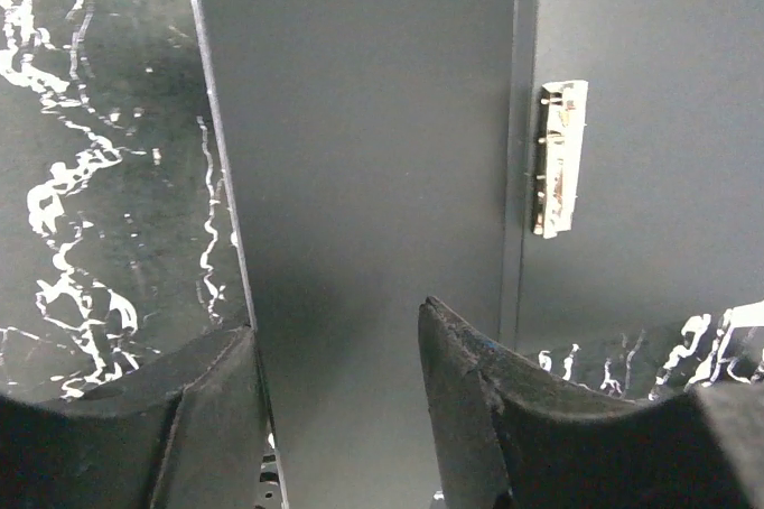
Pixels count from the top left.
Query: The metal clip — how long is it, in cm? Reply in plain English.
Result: In real life, the metal clip is about 10.1 cm long.
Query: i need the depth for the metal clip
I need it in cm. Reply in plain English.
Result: The range from the camera to the metal clip is 29.1 cm.
